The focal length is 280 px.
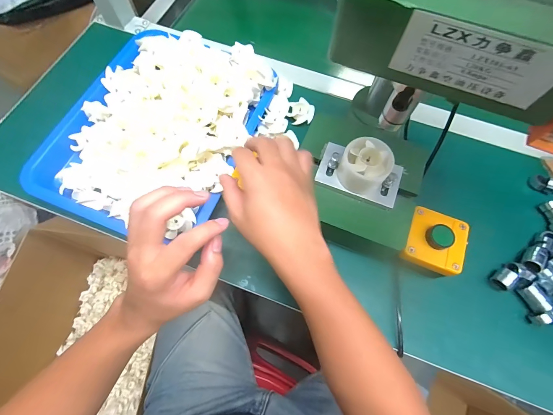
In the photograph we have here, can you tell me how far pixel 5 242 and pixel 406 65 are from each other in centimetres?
98.8

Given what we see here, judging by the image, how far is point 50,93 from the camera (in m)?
0.497

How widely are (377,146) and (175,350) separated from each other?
46.4cm

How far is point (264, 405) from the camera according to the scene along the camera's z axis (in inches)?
17.40

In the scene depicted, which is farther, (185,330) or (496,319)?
(185,330)

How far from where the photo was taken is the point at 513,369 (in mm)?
341

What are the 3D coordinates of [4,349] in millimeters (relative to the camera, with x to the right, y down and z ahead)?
(-665, 347, 682)

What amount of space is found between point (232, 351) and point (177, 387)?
0.105 meters

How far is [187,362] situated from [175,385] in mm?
36

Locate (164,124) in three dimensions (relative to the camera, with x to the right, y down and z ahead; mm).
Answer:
(-152, -113, 379)

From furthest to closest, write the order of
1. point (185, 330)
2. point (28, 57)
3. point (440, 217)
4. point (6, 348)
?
point (28, 57) → point (6, 348) → point (185, 330) → point (440, 217)

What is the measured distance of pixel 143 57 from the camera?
0.431m

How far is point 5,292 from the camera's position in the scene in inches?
27.04

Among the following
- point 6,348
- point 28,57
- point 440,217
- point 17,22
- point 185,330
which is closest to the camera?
point 440,217

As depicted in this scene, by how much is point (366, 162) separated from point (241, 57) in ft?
0.915

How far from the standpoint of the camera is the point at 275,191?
26.0 cm

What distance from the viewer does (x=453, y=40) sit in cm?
12.3

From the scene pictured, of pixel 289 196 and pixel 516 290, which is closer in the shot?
pixel 289 196

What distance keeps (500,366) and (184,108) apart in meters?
0.526

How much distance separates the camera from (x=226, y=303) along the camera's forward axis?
574 mm

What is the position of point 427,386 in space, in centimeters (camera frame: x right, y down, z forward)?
(27.2, 32.2, 50.1)

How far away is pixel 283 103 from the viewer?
17.70 inches
